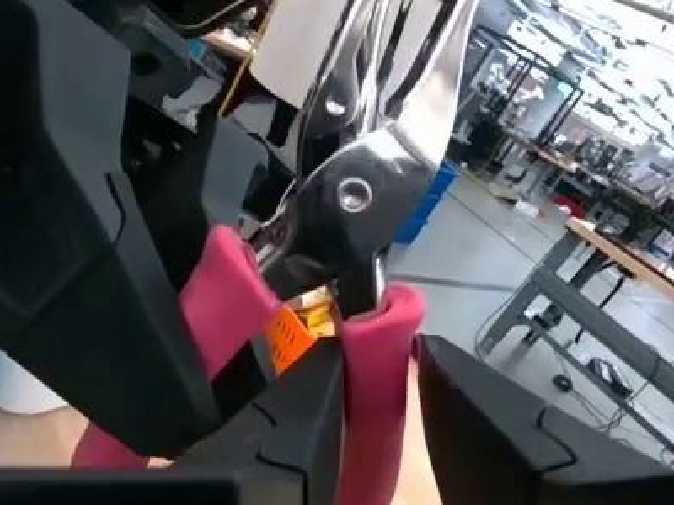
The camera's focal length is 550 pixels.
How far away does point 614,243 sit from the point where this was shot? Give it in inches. Maybe 99.1 in.
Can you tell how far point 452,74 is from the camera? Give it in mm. The depth is 101 mm.
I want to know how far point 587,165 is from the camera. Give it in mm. The depth is 4983 mm.
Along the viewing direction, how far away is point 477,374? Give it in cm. Approximately 8.6 cm.
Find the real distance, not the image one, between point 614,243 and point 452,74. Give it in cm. Approximately 272.0 cm.
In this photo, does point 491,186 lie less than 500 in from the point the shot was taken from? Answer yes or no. Yes.
